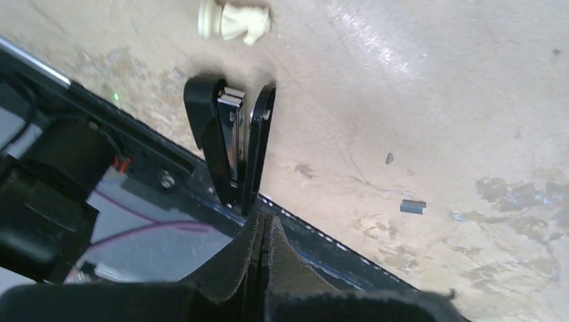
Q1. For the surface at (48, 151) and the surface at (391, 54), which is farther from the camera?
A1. the surface at (48, 151)

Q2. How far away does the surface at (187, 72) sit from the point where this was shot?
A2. 243 millimetres

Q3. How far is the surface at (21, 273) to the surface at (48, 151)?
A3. 98 millimetres

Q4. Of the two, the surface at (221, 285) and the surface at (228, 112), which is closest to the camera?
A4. the surface at (221, 285)

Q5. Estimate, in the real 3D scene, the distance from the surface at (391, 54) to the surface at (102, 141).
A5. 248 millimetres

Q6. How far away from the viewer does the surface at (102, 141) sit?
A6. 283 millimetres

